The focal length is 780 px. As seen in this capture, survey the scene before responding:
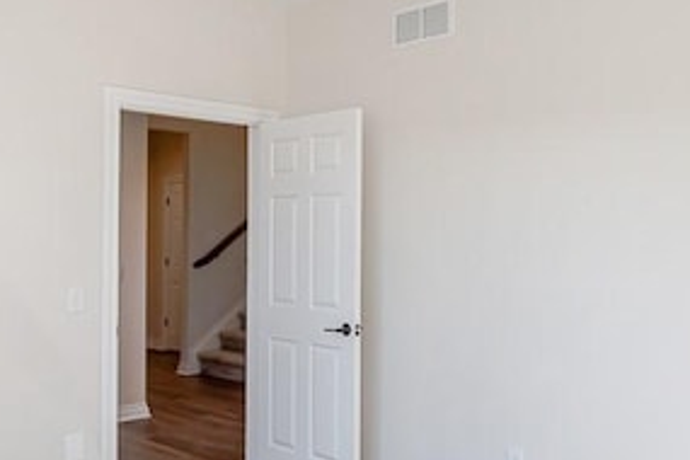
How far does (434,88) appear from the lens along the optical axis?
389 cm

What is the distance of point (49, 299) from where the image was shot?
395 centimetres

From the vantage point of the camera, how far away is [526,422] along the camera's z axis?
3.41 metres

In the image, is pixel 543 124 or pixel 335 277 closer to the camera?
pixel 543 124

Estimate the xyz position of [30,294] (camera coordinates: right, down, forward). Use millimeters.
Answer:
(-1429, 306, 3893)

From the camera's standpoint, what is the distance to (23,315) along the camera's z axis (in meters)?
3.87

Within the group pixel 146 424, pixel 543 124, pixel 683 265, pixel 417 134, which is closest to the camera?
pixel 683 265

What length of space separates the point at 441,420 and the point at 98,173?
2.08 m

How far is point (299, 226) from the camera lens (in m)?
4.39

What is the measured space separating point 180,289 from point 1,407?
5443 mm

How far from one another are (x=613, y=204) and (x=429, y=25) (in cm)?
139

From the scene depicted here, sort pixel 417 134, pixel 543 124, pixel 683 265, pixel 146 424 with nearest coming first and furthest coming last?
pixel 683 265
pixel 543 124
pixel 417 134
pixel 146 424

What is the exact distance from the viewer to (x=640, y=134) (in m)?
3.02

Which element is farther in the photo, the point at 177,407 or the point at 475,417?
the point at 177,407

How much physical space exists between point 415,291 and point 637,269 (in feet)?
4.18

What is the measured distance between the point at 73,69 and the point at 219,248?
4330mm

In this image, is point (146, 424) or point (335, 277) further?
point (146, 424)

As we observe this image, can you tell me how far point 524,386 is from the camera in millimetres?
3429

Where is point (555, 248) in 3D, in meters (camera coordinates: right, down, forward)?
(0.92, 0.08, 3.31)

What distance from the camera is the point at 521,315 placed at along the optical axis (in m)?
3.45

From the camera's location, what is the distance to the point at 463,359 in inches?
146

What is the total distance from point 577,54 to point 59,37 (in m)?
2.43

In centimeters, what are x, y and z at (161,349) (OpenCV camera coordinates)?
(-211, 143, 963)
